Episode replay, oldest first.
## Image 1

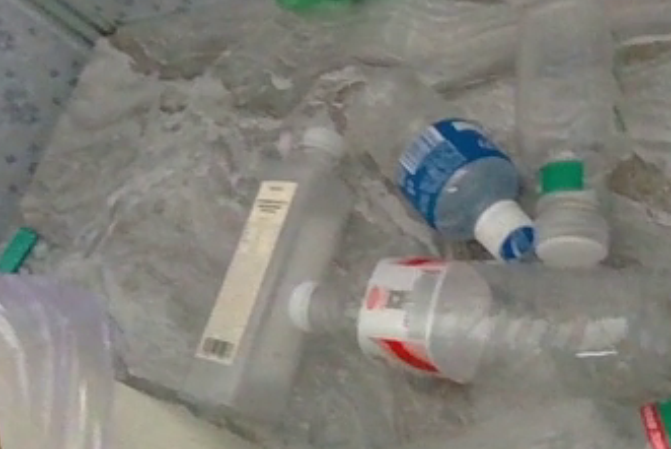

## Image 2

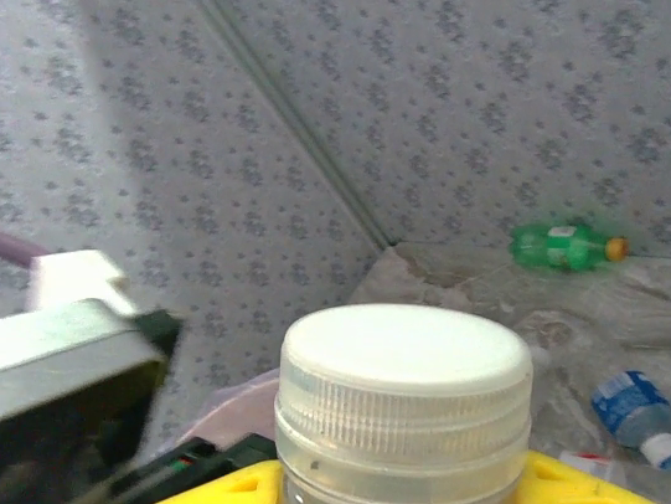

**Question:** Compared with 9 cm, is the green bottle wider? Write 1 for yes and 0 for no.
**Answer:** 0

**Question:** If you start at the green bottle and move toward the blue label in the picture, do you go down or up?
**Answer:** Down.

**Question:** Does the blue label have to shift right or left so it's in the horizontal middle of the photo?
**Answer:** Left.

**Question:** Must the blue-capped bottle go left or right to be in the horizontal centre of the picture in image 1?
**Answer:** Left.

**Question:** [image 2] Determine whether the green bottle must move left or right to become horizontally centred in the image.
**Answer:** Left.

